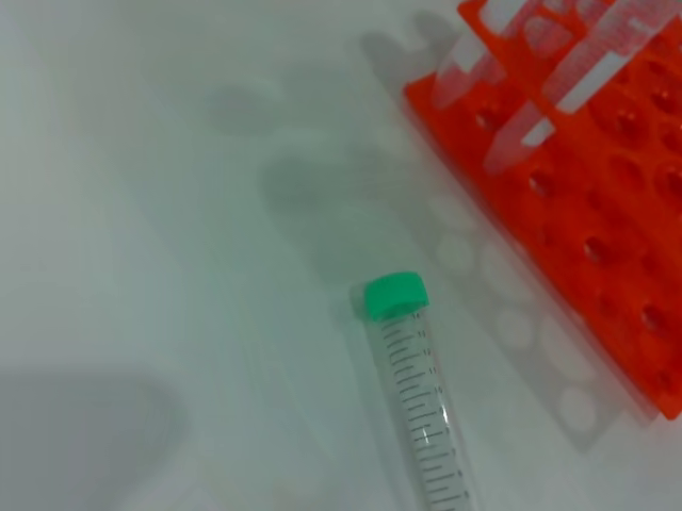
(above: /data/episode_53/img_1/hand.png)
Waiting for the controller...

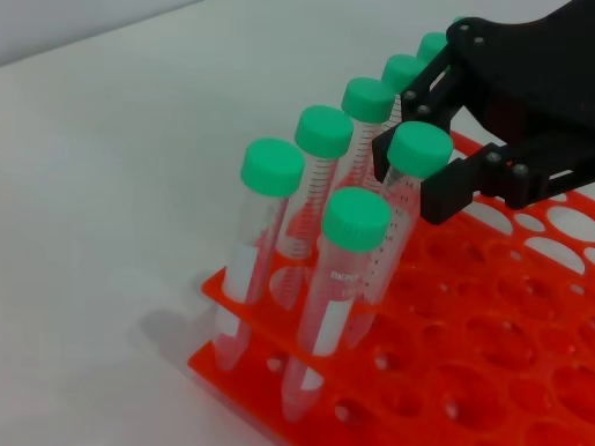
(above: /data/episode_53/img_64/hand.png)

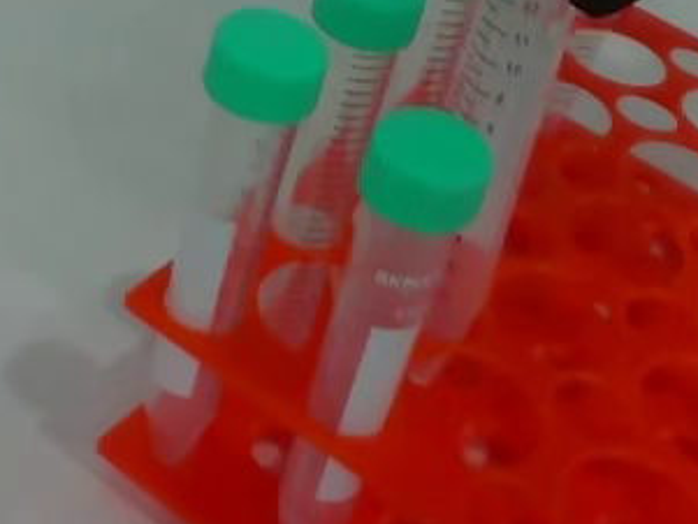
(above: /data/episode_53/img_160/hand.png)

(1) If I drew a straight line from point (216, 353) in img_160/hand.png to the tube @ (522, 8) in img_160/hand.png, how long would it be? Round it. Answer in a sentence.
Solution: It's about 3 inches.
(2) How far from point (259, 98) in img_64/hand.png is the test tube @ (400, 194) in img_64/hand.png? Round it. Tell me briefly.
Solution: Straight line: 10 inches.
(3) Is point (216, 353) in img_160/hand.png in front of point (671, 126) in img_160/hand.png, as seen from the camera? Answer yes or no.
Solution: yes
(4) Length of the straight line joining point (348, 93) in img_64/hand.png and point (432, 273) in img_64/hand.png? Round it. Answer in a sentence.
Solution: It's about 3 inches.
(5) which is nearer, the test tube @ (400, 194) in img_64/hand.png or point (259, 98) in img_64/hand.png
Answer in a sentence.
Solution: The test tube @ (400, 194) in img_64/hand.png is in front.
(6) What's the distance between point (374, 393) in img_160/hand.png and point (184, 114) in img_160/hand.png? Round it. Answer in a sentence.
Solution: That's roughly 7 inches.
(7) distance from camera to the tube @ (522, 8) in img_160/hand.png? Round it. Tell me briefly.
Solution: 11 inches or so.
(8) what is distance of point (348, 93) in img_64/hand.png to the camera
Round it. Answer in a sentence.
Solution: That's 11 inches.
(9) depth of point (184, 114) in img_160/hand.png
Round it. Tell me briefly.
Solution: 16 inches or so.
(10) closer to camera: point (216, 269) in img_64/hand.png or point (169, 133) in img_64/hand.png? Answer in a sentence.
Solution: That would be point (216, 269) in img_64/hand.png.
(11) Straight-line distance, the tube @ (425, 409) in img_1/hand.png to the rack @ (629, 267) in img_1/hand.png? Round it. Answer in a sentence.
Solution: It comes to 5 inches.
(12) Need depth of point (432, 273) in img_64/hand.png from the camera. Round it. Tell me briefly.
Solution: Close to 12 inches.
